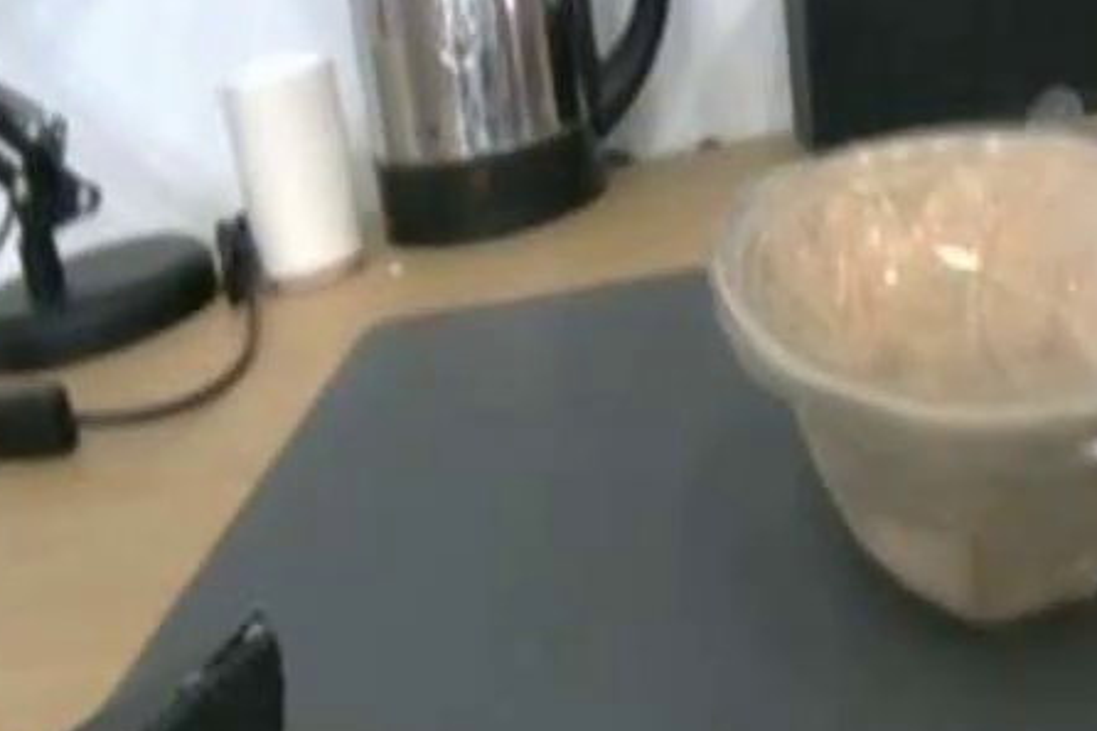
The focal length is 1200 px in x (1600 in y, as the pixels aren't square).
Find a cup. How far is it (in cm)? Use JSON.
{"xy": [281, 102], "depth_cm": 70.7}
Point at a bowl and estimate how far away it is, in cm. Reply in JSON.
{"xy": [994, 318], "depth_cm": 39.9}
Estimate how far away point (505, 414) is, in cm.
49.8
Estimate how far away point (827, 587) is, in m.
0.350
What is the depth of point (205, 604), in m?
0.407
